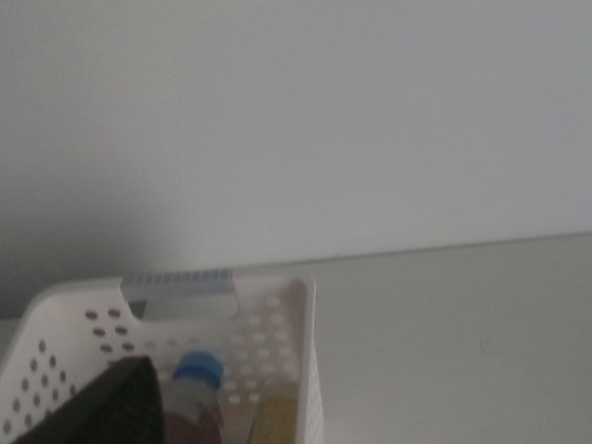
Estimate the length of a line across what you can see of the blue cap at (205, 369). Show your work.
Physical size ≈ 2.9 cm
Edges: (180, 362), (222, 374)
Apparent size = sqrt((222 - 180)^2 + (374 - 362)^2) = 44 px
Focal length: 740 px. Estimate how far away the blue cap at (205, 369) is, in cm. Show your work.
Depth = focal length * physical size / apparent size = 740 * 2.9 / 44 = 48.8 cm
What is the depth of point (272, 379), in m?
0.520
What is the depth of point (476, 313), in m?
0.619
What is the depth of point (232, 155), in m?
0.605
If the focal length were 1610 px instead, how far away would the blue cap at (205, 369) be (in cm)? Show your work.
Depth = focal length * physical size / apparent size = 1610 * 2.9 / 44 = 106.1 cm
